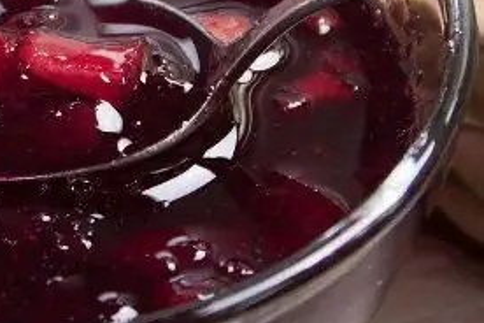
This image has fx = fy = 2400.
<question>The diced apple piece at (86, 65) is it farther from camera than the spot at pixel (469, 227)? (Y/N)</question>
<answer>N</answer>
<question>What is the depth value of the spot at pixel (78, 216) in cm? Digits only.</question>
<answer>34.8</answer>
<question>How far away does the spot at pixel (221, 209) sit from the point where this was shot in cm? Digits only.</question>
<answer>35.0</answer>
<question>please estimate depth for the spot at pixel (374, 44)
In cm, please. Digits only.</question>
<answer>38.3</answer>
